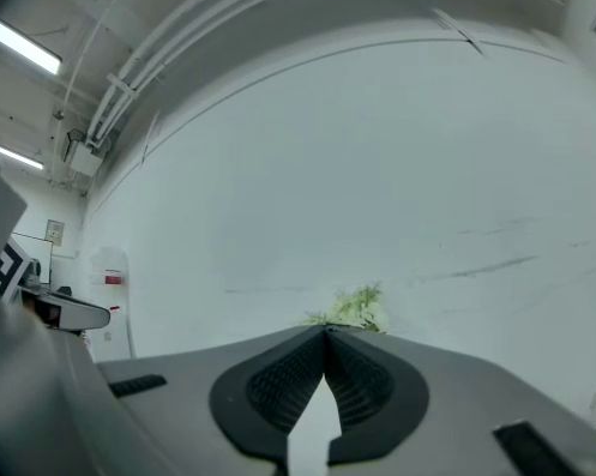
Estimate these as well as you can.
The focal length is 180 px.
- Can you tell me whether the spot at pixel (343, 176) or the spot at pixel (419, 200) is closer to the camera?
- The spot at pixel (419, 200) sits closer.
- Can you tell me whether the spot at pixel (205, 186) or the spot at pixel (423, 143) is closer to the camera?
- The spot at pixel (423, 143) sits closer.
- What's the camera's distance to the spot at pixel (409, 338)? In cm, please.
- Roughly 39.0 centimetres from the viewpoint.
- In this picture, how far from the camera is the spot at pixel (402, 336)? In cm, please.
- Close to 39.9 centimetres.
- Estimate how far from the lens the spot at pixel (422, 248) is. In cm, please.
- 42.3 centimetres from the camera.
